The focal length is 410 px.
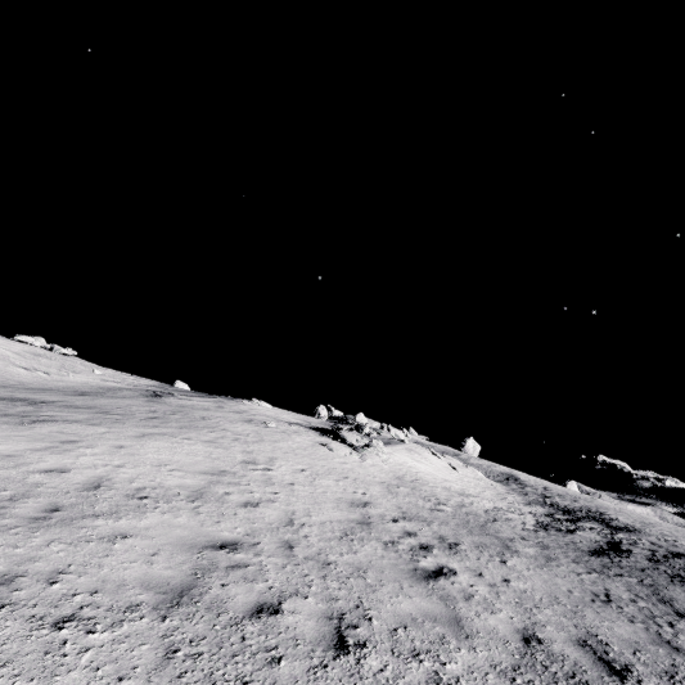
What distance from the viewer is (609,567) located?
1173 centimetres

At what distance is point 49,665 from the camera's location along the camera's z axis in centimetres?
342

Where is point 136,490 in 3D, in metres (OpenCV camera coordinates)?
(-4.37, 3.18, 8.26)

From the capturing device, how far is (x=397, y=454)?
20.1m

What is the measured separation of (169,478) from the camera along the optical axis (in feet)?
30.7

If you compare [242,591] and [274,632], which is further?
[242,591]

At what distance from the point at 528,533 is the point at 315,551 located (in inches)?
378

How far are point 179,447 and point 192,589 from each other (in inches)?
281

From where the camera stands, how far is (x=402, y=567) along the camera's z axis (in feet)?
25.9

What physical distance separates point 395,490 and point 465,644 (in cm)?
863

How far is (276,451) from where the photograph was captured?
563 inches

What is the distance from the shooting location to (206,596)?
515 centimetres

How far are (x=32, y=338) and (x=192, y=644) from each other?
2819 cm

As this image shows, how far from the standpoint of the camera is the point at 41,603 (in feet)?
13.7

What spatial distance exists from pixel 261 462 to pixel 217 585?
7328 millimetres

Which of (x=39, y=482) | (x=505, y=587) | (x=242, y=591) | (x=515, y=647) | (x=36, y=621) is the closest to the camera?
(x=36, y=621)

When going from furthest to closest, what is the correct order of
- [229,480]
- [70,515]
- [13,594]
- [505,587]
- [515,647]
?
[229,480] > [505,587] > [70,515] > [515,647] > [13,594]

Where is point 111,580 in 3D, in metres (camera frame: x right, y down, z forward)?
(-2.99, 3.09, 4.95)

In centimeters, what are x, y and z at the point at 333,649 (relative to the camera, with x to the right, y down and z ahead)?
(-12, 368, 471)

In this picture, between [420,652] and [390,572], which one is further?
[390,572]

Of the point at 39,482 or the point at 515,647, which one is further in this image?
the point at 39,482

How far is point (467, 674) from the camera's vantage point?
4.93 meters

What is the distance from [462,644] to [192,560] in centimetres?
406
